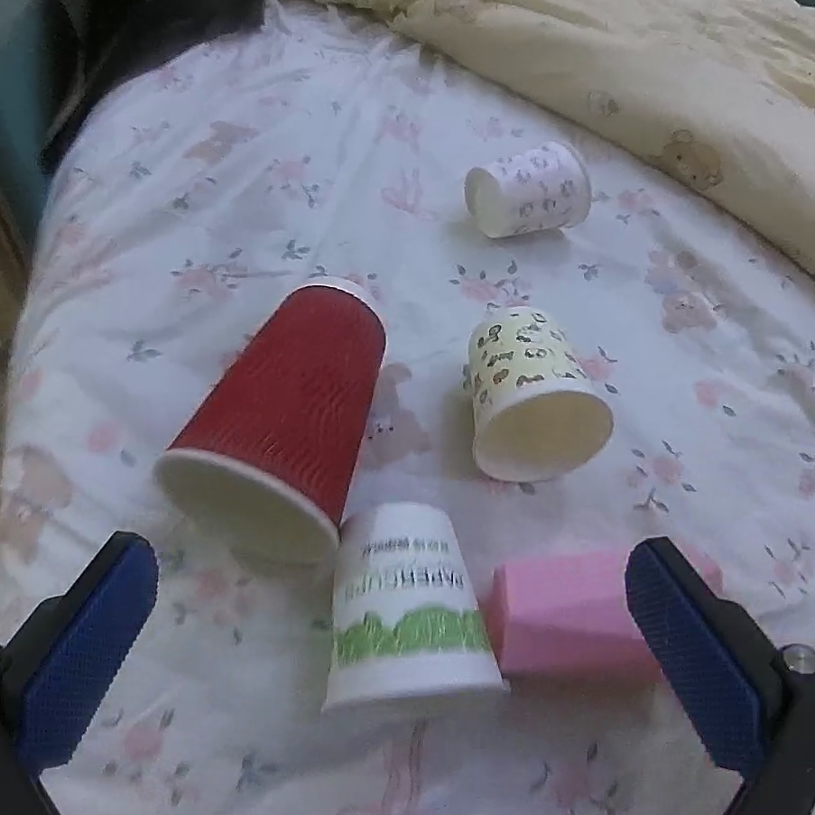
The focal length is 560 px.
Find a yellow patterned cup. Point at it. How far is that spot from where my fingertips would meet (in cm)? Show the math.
Where the fingertips would meet: at (389, 526), depth ≈ 13.1 cm
Yellow patterned cup: at (532, 398), depth ≈ 23.9 cm
Ahead = object depth - fingertip depth = 23.9 - 13.1 = 10.8 cm
Right of the fingertips ≈ 6.3 cm
Down from the fingertips ≈ -2.7 cm
Straight-line distance = √(ahead² + right² + down²) = √(10.8² + 6.3² + (-2.7)²) = 12.8 cm
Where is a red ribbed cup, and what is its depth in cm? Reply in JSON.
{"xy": [288, 425], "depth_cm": 22.1}
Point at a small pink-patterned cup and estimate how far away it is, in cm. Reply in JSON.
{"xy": [527, 190], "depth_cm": 35.3}
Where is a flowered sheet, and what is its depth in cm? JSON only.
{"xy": [703, 344], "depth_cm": 34.6}
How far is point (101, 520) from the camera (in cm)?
25.0
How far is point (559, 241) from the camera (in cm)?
39.7
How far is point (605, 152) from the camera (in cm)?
45.1
